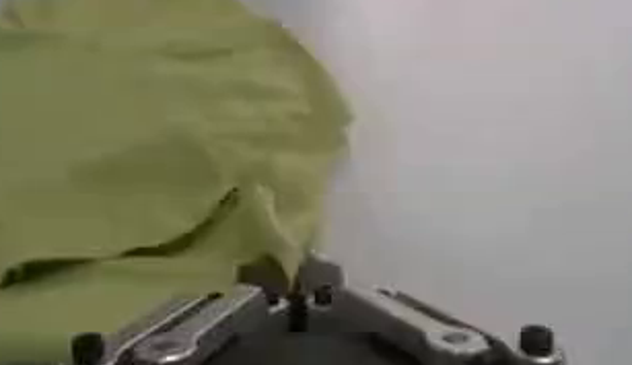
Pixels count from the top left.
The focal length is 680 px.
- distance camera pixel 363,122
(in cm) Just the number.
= 33.9
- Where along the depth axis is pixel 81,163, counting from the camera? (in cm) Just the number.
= 30.6
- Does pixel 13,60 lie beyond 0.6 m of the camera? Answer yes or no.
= no
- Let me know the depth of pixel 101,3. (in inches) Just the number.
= 17.5
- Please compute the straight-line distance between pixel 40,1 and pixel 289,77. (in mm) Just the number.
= 206
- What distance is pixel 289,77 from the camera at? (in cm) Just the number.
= 36.3
